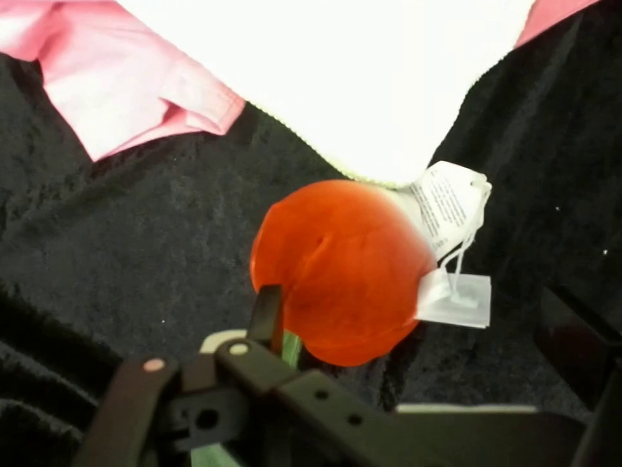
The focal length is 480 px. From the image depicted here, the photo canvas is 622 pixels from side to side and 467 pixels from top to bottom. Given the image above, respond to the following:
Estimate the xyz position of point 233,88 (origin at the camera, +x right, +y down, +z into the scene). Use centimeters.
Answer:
(-3.3, -6.2, 20.6)

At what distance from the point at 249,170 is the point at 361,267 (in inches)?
3.92

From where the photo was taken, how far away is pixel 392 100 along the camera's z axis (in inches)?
7.29

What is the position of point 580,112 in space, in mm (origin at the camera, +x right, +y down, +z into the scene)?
(117, -53, 205)

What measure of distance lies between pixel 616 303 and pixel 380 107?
0.141 meters

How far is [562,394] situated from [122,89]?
26.8 centimetres

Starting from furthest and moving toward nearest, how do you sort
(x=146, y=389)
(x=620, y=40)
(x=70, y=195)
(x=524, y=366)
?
(x=70, y=195), (x=524, y=366), (x=620, y=40), (x=146, y=389)

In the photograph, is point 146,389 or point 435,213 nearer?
point 146,389

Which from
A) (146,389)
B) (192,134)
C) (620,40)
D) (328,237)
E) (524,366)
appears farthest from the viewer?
(192,134)

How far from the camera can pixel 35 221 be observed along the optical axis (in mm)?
281

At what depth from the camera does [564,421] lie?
92 mm

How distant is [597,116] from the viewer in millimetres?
203

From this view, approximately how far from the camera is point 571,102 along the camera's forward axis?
205mm

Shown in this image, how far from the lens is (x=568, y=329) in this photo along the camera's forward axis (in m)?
0.138

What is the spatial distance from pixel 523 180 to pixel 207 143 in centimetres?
15.6

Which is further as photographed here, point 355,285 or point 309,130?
point 309,130

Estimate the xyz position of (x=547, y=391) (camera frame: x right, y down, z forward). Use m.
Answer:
(0.115, 0.077, 0.229)

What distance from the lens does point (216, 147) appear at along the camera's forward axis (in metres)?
0.248

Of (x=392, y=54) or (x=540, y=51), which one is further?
(x=540, y=51)

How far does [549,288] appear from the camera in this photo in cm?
15.2

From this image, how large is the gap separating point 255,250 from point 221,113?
0.221 ft

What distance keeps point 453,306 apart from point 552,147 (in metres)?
0.092

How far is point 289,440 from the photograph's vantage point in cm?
9.4
